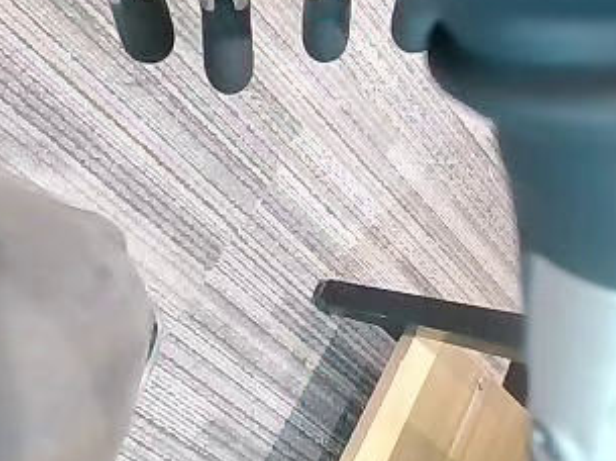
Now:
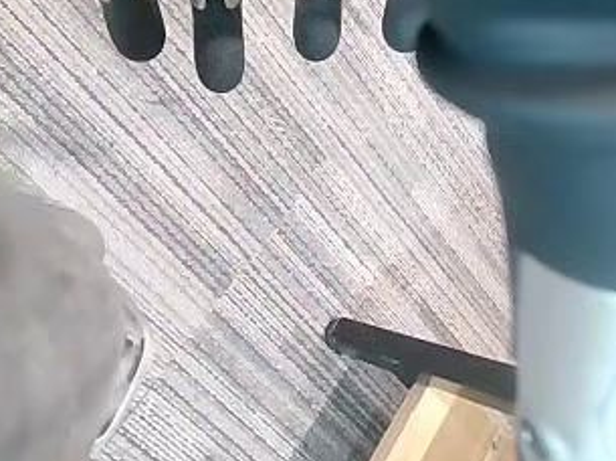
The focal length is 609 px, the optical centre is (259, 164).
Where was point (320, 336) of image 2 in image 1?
[308, 299]
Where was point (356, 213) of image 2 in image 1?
[335, 179]
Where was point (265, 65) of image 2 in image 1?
hidden
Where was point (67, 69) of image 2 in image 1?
[41, 56]
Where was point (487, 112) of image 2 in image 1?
on the gripper
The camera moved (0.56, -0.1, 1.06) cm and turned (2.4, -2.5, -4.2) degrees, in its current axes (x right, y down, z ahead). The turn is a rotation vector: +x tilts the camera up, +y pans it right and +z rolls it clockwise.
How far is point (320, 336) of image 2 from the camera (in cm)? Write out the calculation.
Same point in image 1: (308, 299)
Lens distortion: small
With the camera's turn undone = (308, 299) rotated by (-2.4, 2.5, 4.2) degrees = (324, 331)
Parallax in y = 331 − 336 = -5 px, too small to triangulate
Estimated depth ≈ 50.5 cm
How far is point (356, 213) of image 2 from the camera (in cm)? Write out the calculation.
Same point in image 1: (335, 179)
Lens distortion: small
With the camera's turn undone = (335, 179) rotated by (-2.4, 2.5, 4.2) degrees = (360, 211)
Parallax in x = 360 − 356 = 4 px, too small to triangulate
Estimated depth ≈ 52.6 cm
